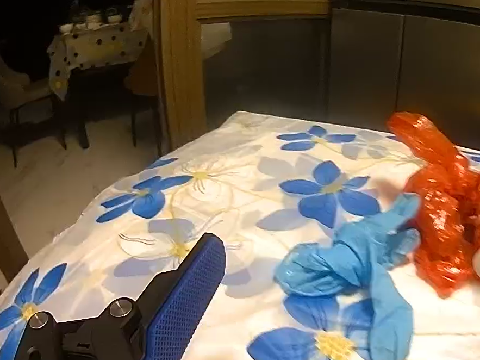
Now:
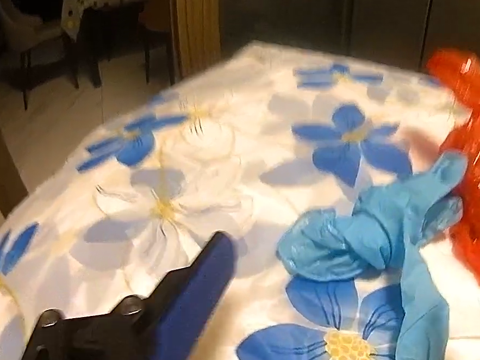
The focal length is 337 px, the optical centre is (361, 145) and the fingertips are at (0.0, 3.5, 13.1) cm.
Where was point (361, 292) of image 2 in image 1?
[342, 303]
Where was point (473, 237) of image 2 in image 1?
[431, 259]
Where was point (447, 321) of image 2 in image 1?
[411, 321]
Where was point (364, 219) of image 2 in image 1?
[340, 248]
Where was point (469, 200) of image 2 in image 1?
[425, 230]
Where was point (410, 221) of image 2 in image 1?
[374, 246]
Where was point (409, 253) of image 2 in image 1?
[376, 269]
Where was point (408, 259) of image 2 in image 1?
[375, 274]
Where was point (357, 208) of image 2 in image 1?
[335, 240]
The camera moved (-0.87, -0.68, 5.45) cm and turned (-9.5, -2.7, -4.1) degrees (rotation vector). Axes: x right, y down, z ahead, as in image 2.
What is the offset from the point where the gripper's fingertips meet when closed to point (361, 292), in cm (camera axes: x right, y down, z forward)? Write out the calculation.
Same point in image 1: (342, 303)
Lens distortion: too large to triangulate
Estimated depth ≈ 15.6 cm
Right of the camera ≈ 0.0 cm
Down from the camera ≈ 7.3 cm
From the fingertips = (right, down, depth) - fingertips = (0.0, 7.3, 15.6) - (0.0, 3.5, 13.1) = (0.0, 3.8, 2.5) cm
Between the fingers? no
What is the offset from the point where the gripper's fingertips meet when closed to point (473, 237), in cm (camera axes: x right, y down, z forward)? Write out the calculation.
Same point in image 1: (431, 259)
Lens distortion: too large to triangulate
Estimated depth ≈ 18.6 cm
Right of the camera ≈ 6.6 cm
Down from the camera ≈ 5.4 cm
From the fingertips = (right, down, depth) - fingertips = (6.6, 5.4, 18.6) - (0.0, 3.5, 13.1) = (6.6, 1.9, 5.5) cm
Between the fingers? no
